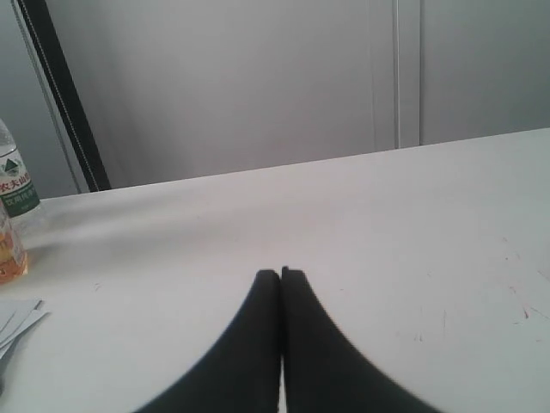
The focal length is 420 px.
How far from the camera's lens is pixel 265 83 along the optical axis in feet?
3.312

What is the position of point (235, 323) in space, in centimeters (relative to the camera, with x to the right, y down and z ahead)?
(-0.8, 2.8, 8.7)

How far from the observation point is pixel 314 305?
0.094m

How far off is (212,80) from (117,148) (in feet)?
1.024

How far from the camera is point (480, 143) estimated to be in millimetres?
713

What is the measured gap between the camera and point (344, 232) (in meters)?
0.521

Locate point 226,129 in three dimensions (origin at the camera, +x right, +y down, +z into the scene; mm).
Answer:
(-119, -146, 1063)

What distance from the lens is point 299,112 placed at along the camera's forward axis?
103.7 cm

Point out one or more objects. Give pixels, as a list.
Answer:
- clear plastic bottle (15, 176)

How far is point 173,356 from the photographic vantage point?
37.4cm

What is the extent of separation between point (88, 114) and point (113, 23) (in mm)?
231

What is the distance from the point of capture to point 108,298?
1.526 feet

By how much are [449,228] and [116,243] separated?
42.9 cm

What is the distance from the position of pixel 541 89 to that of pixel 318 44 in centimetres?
52.6

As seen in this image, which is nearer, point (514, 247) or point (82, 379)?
point (82, 379)

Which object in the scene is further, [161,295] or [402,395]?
[161,295]

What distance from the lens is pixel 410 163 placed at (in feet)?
2.228

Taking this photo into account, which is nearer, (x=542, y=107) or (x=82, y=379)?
(x=82, y=379)
